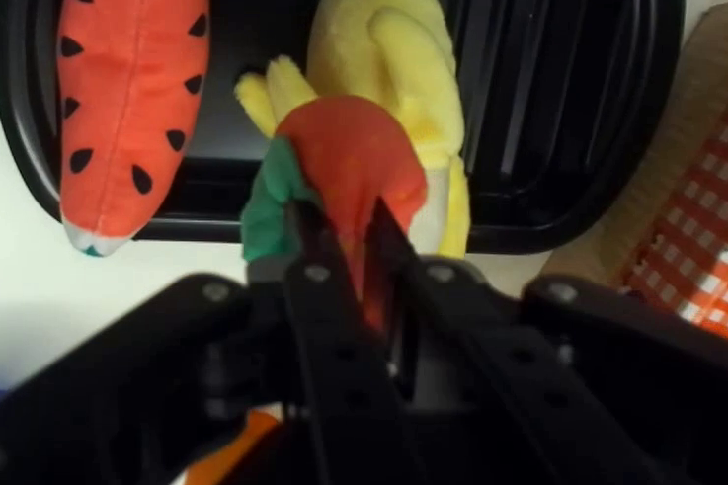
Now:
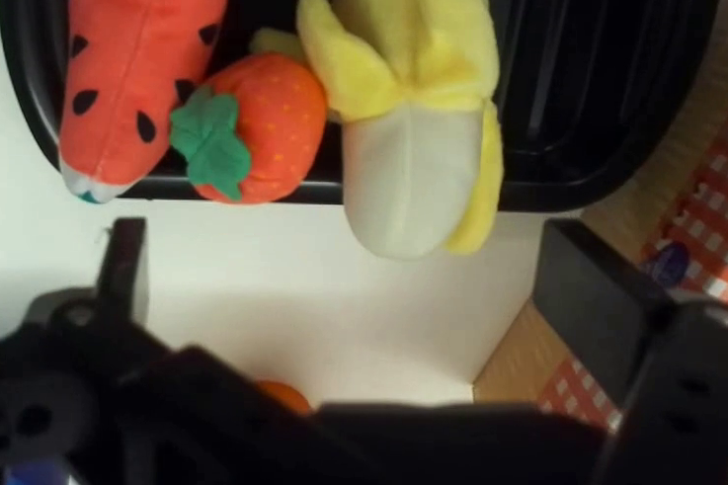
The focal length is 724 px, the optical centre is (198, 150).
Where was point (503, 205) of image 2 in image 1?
[472, 251]
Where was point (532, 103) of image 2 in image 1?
[504, 150]
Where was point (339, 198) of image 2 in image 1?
hidden
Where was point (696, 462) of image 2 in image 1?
on the gripper
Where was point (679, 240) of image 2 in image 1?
[637, 289]
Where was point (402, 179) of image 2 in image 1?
hidden
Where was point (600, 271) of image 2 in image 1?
on the gripper
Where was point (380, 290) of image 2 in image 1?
hidden
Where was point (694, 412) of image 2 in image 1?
on the gripper
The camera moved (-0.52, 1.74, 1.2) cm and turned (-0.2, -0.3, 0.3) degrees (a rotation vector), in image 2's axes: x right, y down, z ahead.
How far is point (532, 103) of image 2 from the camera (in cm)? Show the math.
Match in image 1: (504, 150)
Lens distortion: small
Corrected for the turn = (504, 150) rotated by (0.2, 0.3, -0.3) degrees = (508, 146)
Shift in y = 146 − 103 = 43 px
Pixels from centre = 146 − 150 = -4 px
Depth = (focal length × move down − pixels from centre × move ahead) / shift = (724 × 1.74 − (-4) × 1.2) / 43 = (1259.76 − (-4.8)) / 43 = 1264.56 / 43 = 29.4 cm
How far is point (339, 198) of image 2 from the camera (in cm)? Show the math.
Match in image 1: hidden, so can't triangulate
Depth by eye ≈ 29.3 cm
